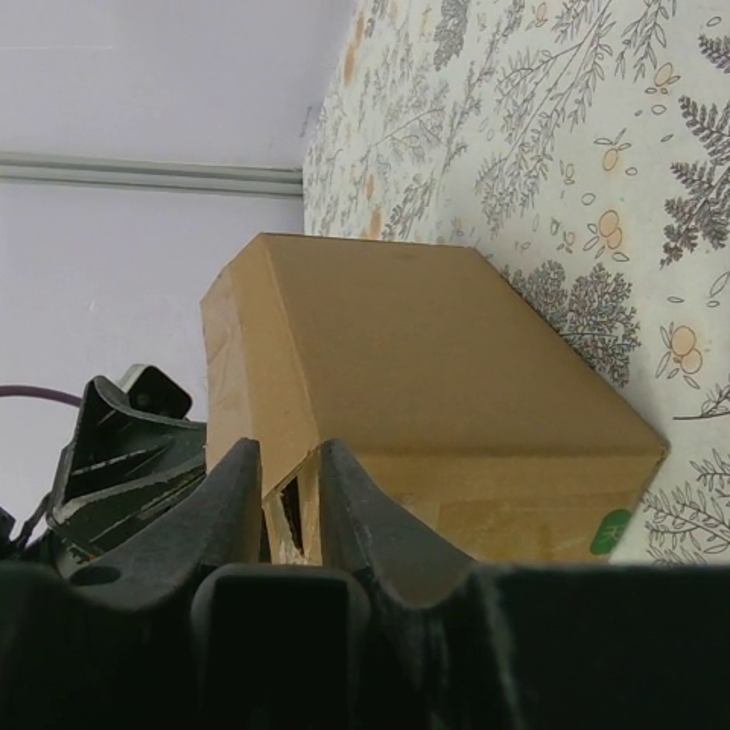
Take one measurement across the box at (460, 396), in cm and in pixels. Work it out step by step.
True size ≈ 15.2 cm
Edges: (210, 400), (616, 395)
Size in the image = √((616 - 210)² + (400 - 395)²) = 406 px
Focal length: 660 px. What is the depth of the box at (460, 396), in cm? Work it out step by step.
Distance = focal length × true size / size in the image = 660 × 15.2 / 406 = 24.7 cm
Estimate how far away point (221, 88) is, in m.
0.772
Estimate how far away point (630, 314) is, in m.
0.235
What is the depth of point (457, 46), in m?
0.387
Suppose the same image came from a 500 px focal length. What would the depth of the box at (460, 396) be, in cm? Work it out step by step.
Distance = focal length × true size / size in the image = 500 × 15.2 / 406 = 18.7 cm
